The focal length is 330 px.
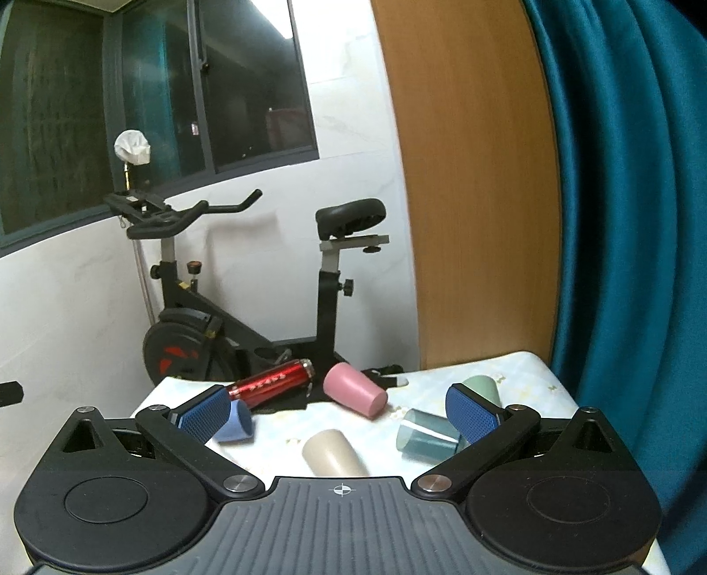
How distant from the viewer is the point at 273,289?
1.28 metres

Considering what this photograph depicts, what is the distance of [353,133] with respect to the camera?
1.03m

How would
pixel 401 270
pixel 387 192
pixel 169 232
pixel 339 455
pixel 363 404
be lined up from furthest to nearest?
pixel 401 270 > pixel 387 192 > pixel 169 232 > pixel 363 404 > pixel 339 455

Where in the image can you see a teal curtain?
[628,221]

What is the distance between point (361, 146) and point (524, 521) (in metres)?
1.18

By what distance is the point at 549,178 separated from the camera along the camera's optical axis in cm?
49.4

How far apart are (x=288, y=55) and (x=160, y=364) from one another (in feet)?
4.36

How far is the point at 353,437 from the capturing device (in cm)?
50.9

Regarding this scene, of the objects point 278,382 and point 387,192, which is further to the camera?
point 387,192

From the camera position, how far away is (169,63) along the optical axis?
107.8cm

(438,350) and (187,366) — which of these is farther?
(187,366)

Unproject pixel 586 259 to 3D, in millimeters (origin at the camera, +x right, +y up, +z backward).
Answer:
(462, 96, -504)

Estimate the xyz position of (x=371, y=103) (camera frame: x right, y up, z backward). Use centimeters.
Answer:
(8.9, 71.2, -97.7)

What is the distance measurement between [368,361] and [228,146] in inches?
42.50

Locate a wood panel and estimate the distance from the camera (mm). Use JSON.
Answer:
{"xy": [477, 186], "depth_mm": 524}

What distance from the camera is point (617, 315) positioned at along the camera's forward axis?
1.415 ft

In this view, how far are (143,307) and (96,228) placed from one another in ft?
1.39

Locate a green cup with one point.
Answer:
(484, 387)

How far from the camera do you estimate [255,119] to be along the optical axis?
1128 millimetres

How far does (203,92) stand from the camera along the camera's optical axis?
1083 millimetres
